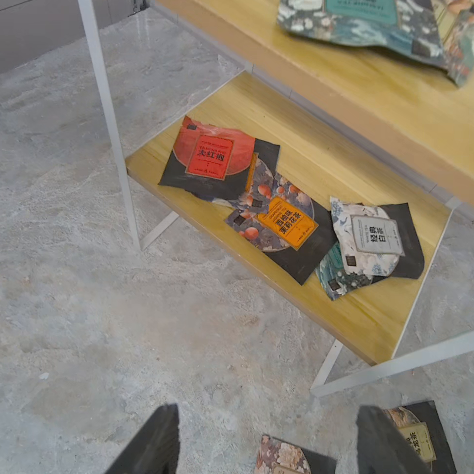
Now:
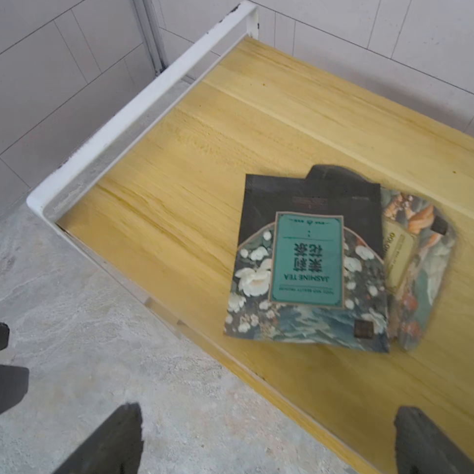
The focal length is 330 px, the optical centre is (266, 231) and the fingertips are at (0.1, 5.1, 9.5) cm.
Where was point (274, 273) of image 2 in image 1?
out of view
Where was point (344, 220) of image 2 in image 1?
out of view
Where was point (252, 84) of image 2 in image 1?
out of view
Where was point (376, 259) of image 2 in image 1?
[425, 12]
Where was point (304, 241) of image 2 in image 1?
out of view
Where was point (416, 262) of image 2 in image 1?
[460, 28]
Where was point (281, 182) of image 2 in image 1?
out of view
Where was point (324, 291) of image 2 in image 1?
[380, 14]
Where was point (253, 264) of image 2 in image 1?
out of view
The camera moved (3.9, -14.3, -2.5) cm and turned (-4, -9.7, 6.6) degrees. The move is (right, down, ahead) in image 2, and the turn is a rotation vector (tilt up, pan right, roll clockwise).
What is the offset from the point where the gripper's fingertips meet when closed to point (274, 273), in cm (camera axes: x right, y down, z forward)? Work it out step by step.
Match in image 1: out of view, so can't triangulate
Depth by eye ≈ 17.3 cm
Right of the camera ≈ 0.4 cm
Down from the camera ≈ 2.0 cm
Offset = (right, down, depth) - fingertips = (0.4, 2.0, 17.3) - (0.1, 5.1, 9.5) = (0.3, -3.1, 7.8) cm
Would closing now pinch that exact spot? no
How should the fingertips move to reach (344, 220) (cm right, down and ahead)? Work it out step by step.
Match in image 1: out of view, so can't triangulate
Depth by eye ≈ 18.5 cm
Right of the camera = (x - centre x) × depth / focal length = (344 - 266) × 18.5 / 330 = 4.4 cm
Down from the camera = (y - centre y) × depth / focal length = (220 - 231) × 18.5 / 330 = -0.6 cm
Offset = (right, down, depth) - fingertips = (4.4, -0.6, 18.5) - (0.1, 5.1, 9.5) = (4.3, -5.7, 9.0) cm
Would closing now pinch that exact spot? no
